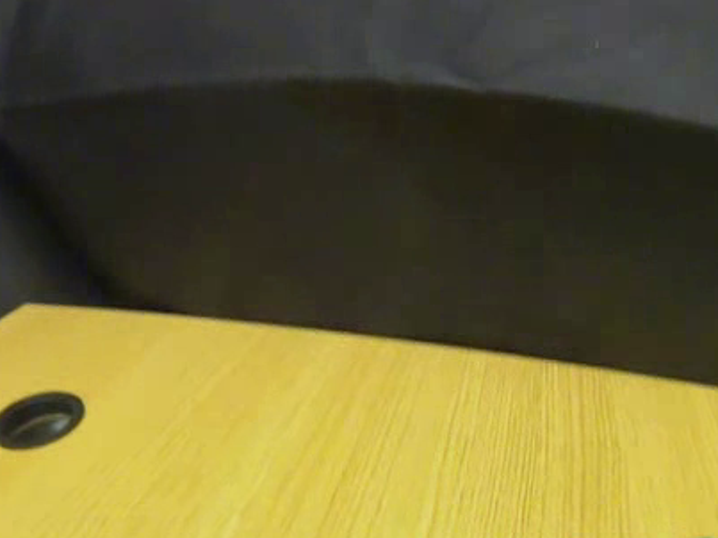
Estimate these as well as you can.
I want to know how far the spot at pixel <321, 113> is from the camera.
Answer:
Roughly 312 millimeters
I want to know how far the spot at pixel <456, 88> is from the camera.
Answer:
Roughly 287 millimeters
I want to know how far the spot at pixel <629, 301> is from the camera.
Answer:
Roughly 297 millimeters
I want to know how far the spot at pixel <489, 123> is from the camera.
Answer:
Roughly 288 millimeters
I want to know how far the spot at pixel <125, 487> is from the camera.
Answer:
Roughly 224 millimeters
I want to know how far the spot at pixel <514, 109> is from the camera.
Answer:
Roughly 282 millimeters
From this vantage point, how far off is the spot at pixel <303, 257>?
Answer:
Roughly 350 millimeters
